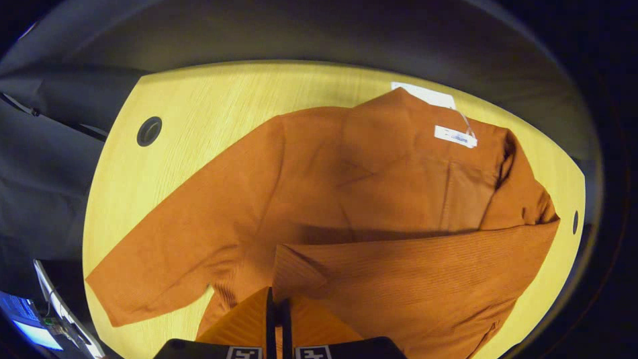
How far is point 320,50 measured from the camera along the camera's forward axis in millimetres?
217

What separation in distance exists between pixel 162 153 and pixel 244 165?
0.138 m

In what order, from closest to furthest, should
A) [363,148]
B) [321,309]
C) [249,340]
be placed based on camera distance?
[249,340] < [321,309] < [363,148]

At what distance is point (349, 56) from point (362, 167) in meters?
0.159

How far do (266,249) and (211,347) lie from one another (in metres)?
0.138

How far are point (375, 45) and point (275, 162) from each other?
0.183 meters

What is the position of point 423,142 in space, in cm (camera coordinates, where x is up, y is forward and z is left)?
(4.6, 21.3, -11.5)

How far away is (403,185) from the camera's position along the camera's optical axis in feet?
0.655

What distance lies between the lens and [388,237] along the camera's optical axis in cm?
18.9

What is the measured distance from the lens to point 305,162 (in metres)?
0.213

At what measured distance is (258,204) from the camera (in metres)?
0.202

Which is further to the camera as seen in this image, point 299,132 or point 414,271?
point 299,132

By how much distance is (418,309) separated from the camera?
158mm

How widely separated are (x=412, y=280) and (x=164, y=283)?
0.284 meters

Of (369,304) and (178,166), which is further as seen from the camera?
(178,166)

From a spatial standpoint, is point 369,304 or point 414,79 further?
point 414,79

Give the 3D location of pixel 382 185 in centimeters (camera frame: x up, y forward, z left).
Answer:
(-0.5, 20.1, -6.1)

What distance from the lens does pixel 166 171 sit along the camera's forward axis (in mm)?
233

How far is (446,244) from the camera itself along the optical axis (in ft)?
0.561

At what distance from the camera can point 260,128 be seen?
22.5cm

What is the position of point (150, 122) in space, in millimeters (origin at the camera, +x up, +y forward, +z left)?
(112, 255, 261)

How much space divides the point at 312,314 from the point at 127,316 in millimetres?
346

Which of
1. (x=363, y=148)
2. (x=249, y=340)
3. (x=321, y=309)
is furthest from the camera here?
(x=363, y=148)
